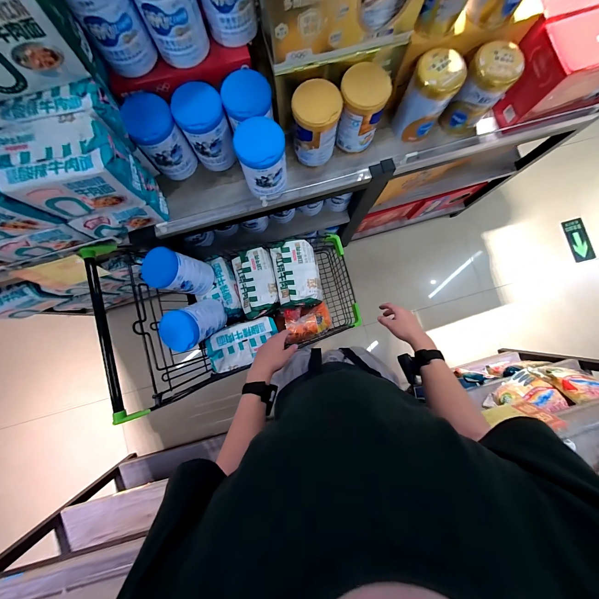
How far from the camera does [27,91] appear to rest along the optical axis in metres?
0.557

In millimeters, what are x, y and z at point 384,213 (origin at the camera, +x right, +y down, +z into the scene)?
(448, -453, 1375)

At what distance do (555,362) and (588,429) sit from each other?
56.0cm

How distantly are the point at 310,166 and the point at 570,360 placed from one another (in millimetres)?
1388

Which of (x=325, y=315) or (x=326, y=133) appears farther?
(x=325, y=315)

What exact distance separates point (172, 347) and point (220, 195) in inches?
20.21

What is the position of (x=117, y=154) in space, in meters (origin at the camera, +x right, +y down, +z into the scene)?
(-0.409, -0.325, 0.584)

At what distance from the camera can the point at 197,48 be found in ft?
2.058

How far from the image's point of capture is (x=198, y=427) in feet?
6.558

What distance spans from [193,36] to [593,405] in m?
1.488

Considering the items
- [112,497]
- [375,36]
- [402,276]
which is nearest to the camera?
[375,36]

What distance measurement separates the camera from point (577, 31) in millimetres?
638

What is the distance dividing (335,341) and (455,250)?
100.8 centimetres

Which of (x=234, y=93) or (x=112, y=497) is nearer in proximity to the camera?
(x=234, y=93)

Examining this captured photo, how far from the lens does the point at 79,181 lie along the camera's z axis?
56.3 cm

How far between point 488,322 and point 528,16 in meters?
1.477

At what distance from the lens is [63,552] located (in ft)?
3.262

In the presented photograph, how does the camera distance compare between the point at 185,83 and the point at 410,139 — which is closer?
the point at 185,83

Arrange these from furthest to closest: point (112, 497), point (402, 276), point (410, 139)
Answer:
point (402, 276)
point (112, 497)
point (410, 139)

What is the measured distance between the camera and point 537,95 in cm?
70.5

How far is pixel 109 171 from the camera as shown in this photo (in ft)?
1.844

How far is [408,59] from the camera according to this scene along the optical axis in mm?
683

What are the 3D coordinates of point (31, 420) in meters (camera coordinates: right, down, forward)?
(-1.633, 0.741, 1.589)
